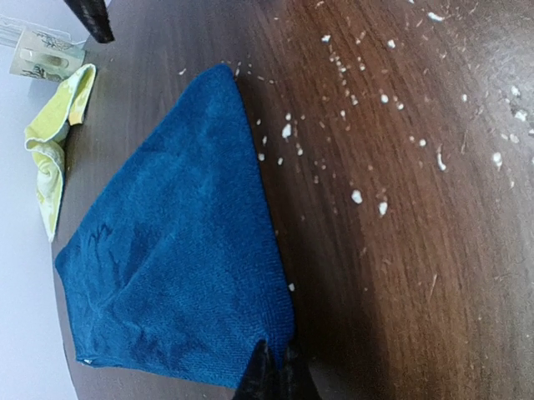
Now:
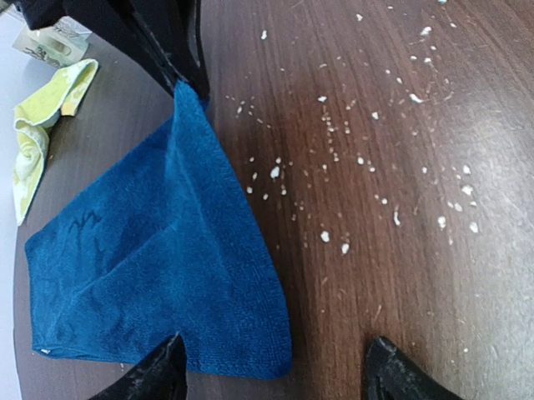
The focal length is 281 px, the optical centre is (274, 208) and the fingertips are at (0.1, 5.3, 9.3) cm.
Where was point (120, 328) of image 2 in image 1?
[144, 340]
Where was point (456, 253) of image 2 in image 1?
[521, 197]
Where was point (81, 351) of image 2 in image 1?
[116, 361]
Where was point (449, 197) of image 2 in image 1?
[501, 128]
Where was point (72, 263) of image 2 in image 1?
[95, 276]
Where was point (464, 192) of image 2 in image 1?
[517, 118]
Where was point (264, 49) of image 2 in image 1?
[254, 3]
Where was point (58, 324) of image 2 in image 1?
[93, 336]
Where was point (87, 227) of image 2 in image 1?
[102, 240]
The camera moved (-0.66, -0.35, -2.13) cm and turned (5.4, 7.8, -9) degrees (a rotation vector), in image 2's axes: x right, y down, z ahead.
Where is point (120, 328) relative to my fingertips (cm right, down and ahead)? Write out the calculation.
In image 1: (144, 340)
Lens distortion: too large to triangulate
Depth ~ 15.2 cm
Right of the camera ~ -10.0 cm
Down from the camera ~ 7.8 cm
Offset = (right, down, depth) - fingertips = (-10.0, 7.8, 15.2) - (0.1, 5.3, 9.3) = (-10.1, 2.5, 5.9) cm
Between the fingers? no
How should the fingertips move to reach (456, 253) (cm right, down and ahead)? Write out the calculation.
In image 1: (521, 197)
Lens distortion: too large to triangulate
Depth ~ 9.0 cm
Right of the camera ~ 6.9 cm
Down from the camera ~ 1.7 cm
Offset = (right, down, depth) - fingertips = (6.9, 1.7, 9.0) - (0.1, 5.3, 9.3) = (6.8, -3.6, -0.3) cm
Between the fingers? no
